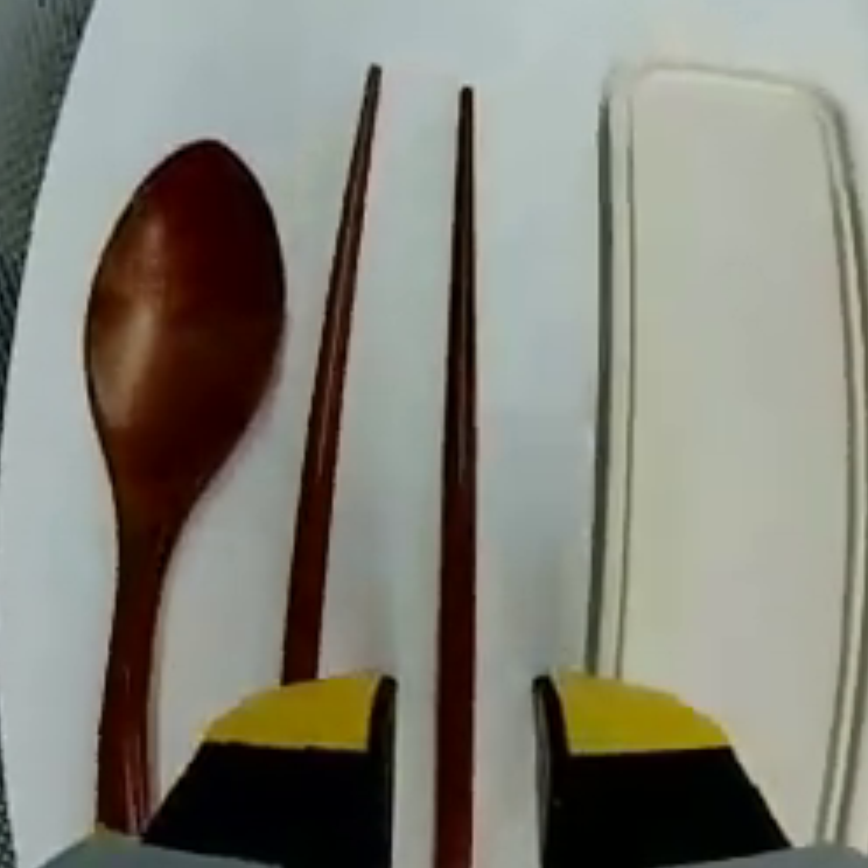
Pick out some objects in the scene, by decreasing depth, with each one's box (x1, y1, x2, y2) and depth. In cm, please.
brown wooden chopstick: [280, 66, 382, 682], 13.1 cm
brown wooden spoon: [84, 140, 287, 833], 12.8 cm

